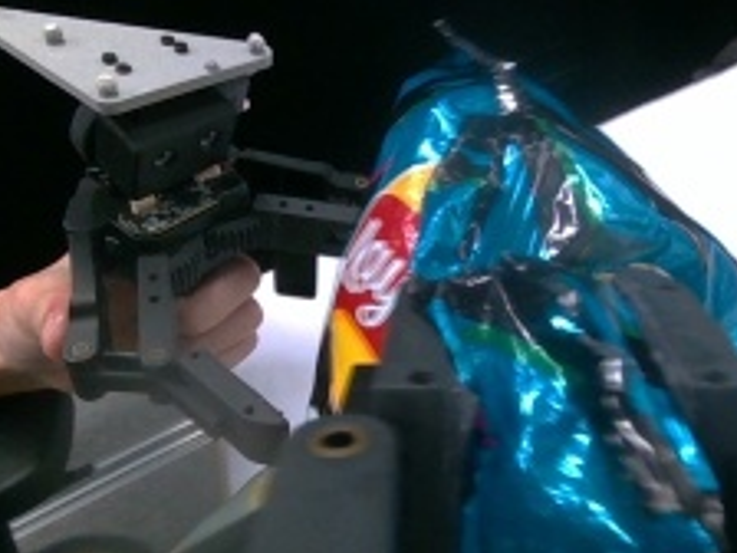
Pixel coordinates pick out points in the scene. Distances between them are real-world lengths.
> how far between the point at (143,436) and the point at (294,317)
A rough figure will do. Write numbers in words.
Four feet.
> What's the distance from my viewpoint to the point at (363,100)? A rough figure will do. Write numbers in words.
Four feet.
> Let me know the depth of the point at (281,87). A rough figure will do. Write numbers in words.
Four feet.
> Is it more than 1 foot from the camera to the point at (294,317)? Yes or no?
Yes.
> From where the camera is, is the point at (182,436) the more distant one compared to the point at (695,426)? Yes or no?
Yes.
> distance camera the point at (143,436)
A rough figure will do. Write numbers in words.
Five feet.
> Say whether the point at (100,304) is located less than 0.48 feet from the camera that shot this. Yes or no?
No.
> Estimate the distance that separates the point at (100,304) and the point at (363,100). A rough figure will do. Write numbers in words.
Four feet.
